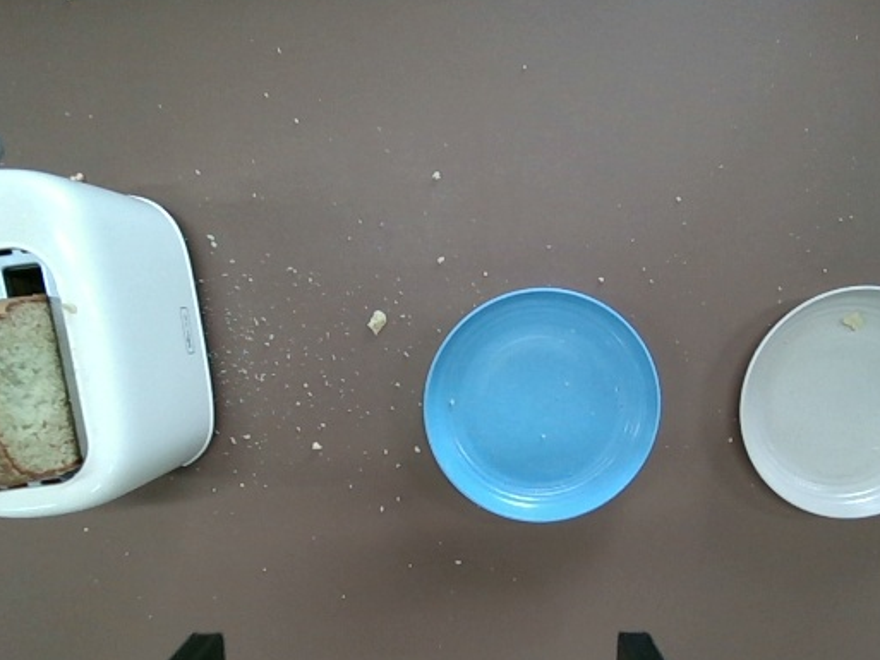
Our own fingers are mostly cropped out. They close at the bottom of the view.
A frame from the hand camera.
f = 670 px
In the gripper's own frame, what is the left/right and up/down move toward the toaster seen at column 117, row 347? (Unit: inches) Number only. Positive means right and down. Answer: [-8.5, -2.8]
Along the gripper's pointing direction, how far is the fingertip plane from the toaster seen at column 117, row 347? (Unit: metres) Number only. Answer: 0.273
